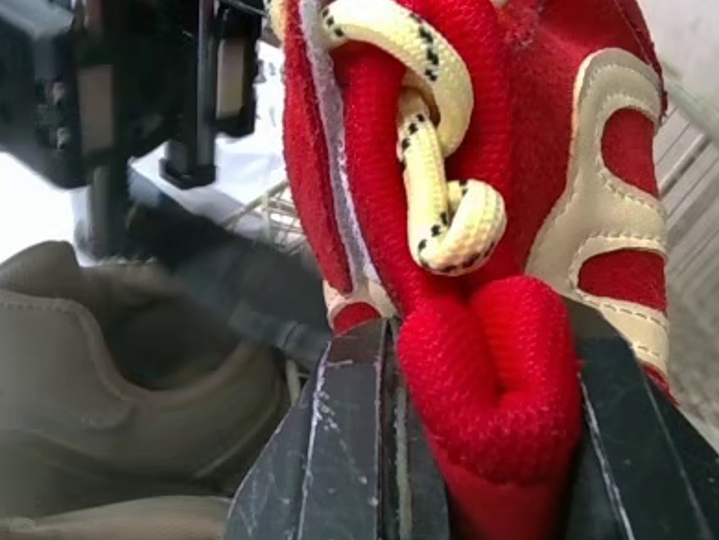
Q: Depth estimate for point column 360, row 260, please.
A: About 8.6 cm.
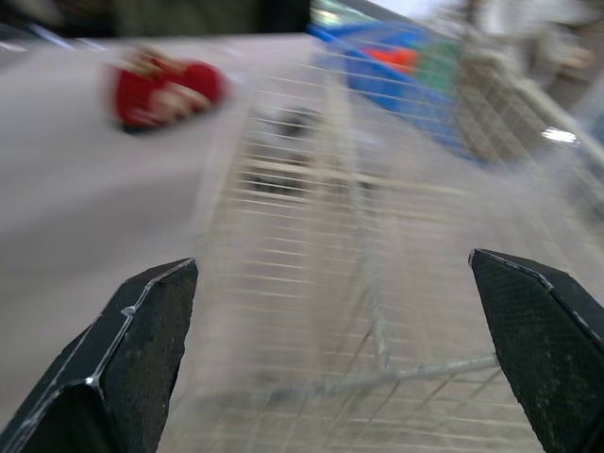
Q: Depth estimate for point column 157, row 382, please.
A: About 7.2 cm.
